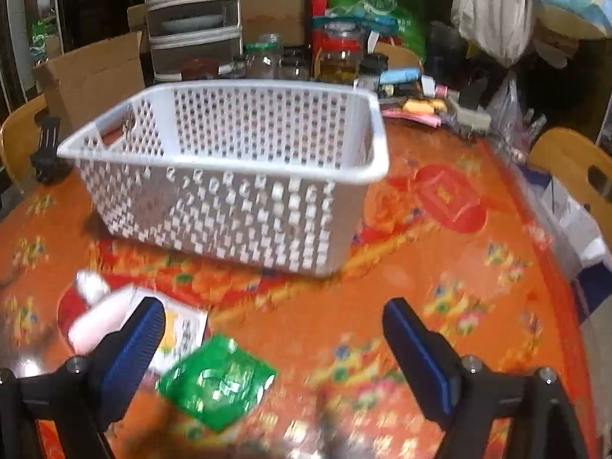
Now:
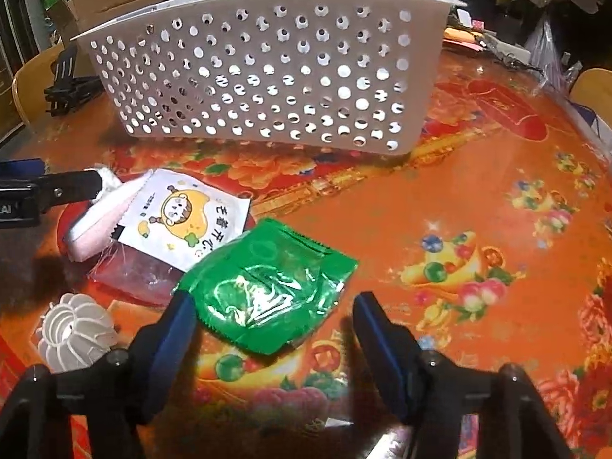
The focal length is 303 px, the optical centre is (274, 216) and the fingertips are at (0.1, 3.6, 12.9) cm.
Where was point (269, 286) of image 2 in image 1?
[217, 387]
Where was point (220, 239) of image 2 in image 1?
[185, 349]
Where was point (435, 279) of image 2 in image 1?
[338, 381]
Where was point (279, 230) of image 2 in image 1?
[226, 345]
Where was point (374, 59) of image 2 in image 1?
[302, 218]
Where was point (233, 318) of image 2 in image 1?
[195, 406]
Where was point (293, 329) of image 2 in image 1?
[233, 415]
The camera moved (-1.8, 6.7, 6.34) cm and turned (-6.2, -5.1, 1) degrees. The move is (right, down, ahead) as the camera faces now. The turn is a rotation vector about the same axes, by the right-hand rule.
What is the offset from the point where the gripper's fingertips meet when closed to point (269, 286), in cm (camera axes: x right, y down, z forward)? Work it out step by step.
Match in image 1: (217, 387)
Lens distortion: too large to triangulate
Depth by eye: about 13.6 cm
Right of the camera = (x - centre x) * depth / focal length = (269 - 274) * 13.6 / 303 = -0.2 cm
Down from the camera = (y - centre y) * depth / focal length = (286 - 216) * 13.6 / 303 = 3.1 cm
Offset = (right, down, depth) - fingertips = (-0.2, 3.1, 13.6) - (0.1, 3.6, 12.9) = (-0.3, -0.5, 0.7) cm
Between the fingers? maybe
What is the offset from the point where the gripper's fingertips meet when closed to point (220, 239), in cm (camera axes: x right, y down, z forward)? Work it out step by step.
Match in image 1: (185, 349)
Lens distortion: too large to triangulate
Depth by eye: about 16.2 cm
Right of the camera = (x - centre x) * depth / focal length = (220 - 274) * 16.2 / 303 = -2.9 cm
Down from the camera = (y - centre y) * depth / focal length = (239 - 216) * 16.2 / 303 = 1.2 cm
Offset = (right, down, depth) - fingertips = (-2.9, 1.2, 16.2) - (0.1, 3.6, 12.9) = (-3.0, -2.4, 3.3) cm
Between the fingers? no
